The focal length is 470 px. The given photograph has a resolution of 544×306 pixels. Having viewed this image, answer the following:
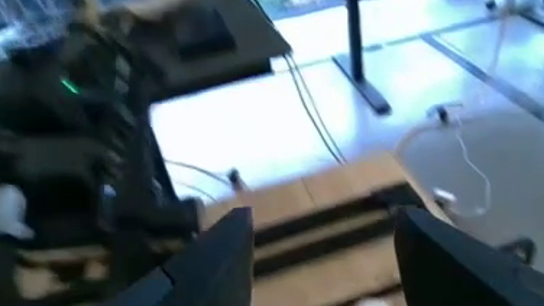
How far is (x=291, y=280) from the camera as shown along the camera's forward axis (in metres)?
0.624

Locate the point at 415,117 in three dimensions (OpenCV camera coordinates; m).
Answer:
(0.743, -0.183, 2.391)

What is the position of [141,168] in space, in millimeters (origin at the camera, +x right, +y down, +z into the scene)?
(-110, 13, 399)

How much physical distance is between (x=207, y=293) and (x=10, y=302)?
0.326 metres

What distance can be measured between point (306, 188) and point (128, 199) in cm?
43.7

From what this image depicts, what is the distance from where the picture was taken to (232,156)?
7.821 feet

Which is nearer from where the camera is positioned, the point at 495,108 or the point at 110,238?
the point at 110,238

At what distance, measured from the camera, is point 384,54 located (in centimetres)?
301.5

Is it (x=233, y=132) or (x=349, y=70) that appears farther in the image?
(x=349, y=70)

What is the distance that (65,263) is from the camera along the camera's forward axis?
1.130 feet

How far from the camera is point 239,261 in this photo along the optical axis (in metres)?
0.085

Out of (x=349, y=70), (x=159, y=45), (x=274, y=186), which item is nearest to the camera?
(x=274, y=186)

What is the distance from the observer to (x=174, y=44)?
3.057ft

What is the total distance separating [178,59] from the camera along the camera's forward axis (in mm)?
913

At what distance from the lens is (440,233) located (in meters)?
0.088

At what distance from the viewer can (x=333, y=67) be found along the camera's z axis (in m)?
2.977

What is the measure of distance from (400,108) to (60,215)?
2.321m

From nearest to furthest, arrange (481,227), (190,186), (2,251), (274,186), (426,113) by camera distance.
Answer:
(2,251), (274,186), (481,227), (190,186), (426,113)

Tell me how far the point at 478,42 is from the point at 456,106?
0.795 meters

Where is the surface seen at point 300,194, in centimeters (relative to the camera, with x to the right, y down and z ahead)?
(4.6, 6.6, 76.1)

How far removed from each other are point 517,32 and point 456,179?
1575 millimetres

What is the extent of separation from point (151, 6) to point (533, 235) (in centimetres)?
152.3

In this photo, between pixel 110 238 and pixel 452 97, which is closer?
pixel 110 238
